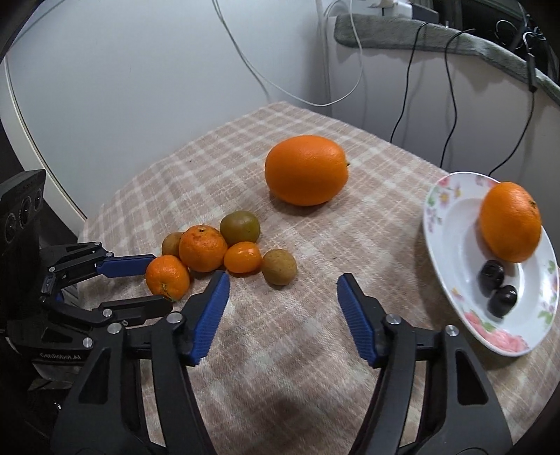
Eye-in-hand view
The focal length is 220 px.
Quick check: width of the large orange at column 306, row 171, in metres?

Something like 0.071 m.

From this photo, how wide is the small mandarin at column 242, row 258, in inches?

It measures about 1.1 in.

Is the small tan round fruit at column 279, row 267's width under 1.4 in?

yes

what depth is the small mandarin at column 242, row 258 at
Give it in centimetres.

The depth is 15.2 cm.

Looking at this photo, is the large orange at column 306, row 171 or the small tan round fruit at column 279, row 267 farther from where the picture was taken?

The large orange.

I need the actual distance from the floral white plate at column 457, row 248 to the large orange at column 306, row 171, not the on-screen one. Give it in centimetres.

That's roughly 14.6 cm.

